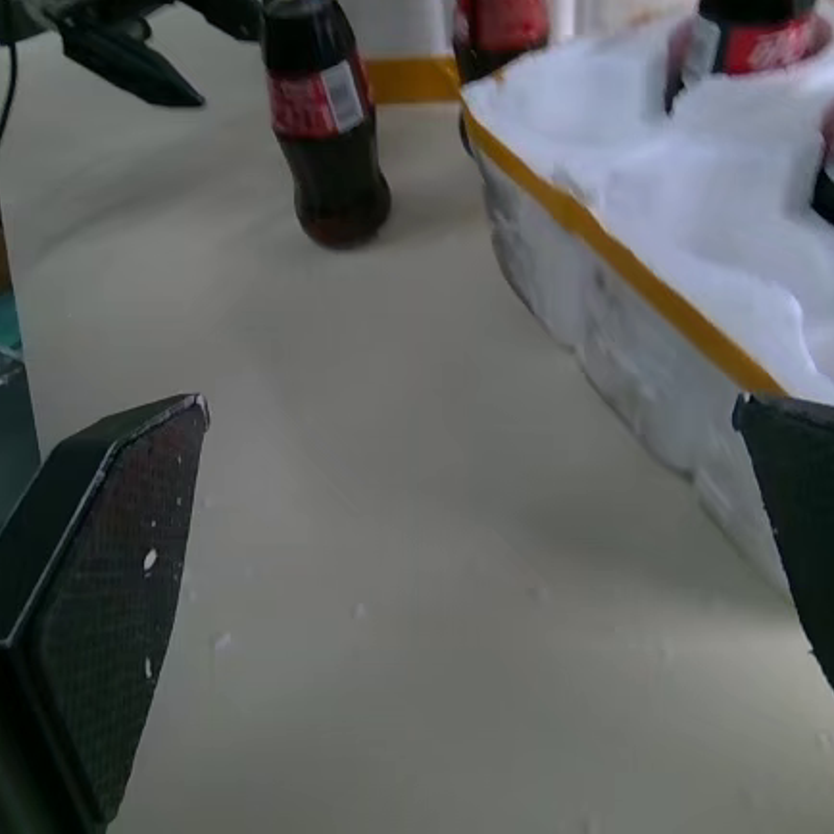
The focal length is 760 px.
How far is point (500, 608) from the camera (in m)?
0.285
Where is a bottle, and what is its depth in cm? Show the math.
Position in the image: (323, 118)
Opposite edges: (270, 88), (364, 71)
Span in the image = √((364 - 270)² + (88 - 71)²) = 96 px
Actual span ≈ 4.9 cm
Depth = focal length · actual span / span in the image = 760 · 4.9 / 96 = 38.8 cm
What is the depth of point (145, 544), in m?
0.078
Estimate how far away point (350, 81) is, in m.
0.379
